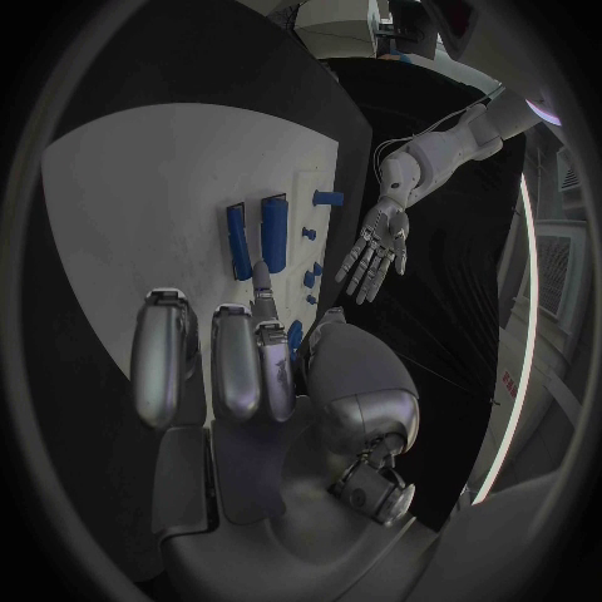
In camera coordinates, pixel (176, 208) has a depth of 102 mm.
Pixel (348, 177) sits 424 mm from the camera.
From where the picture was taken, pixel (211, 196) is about 125 mm away.
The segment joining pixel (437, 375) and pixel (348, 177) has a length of 950 mm.
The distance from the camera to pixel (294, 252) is 280 mm.
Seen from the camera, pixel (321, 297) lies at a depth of 552 mm.
